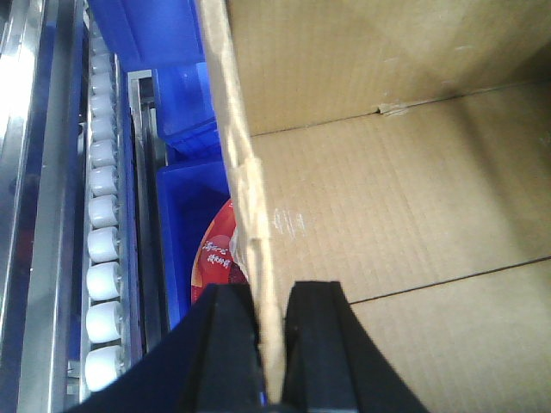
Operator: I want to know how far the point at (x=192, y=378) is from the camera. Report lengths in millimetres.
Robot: 69 mm
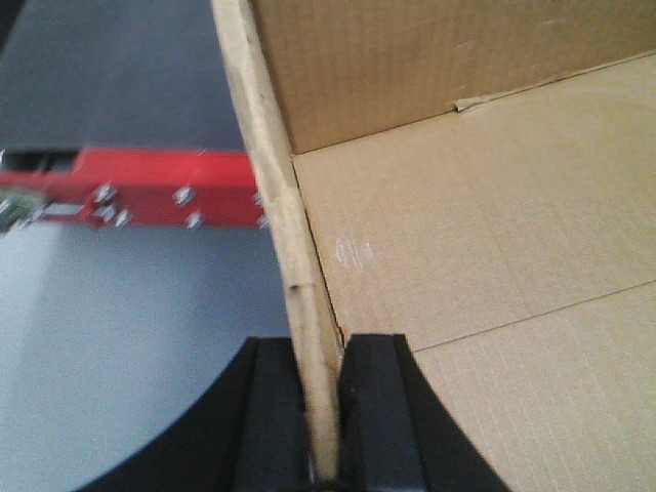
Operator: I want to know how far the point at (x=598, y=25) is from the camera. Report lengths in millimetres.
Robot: 304 mm
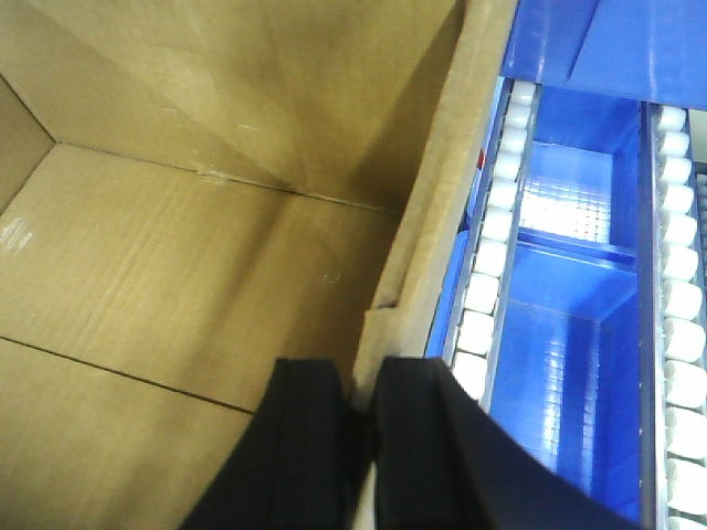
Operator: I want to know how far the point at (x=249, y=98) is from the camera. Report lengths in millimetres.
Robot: 294 mm
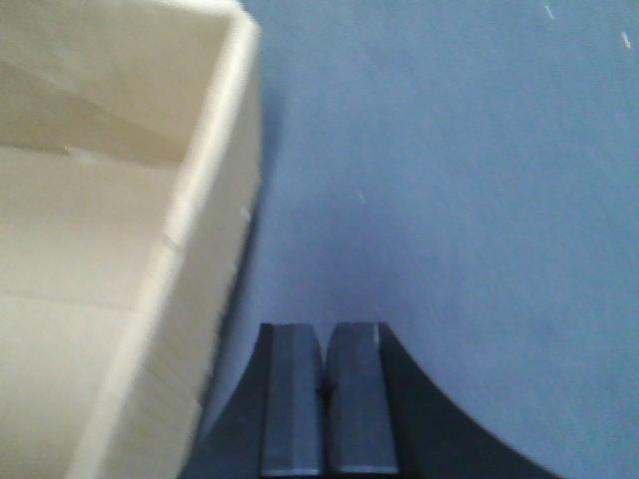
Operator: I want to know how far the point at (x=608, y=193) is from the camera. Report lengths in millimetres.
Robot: 472 mm
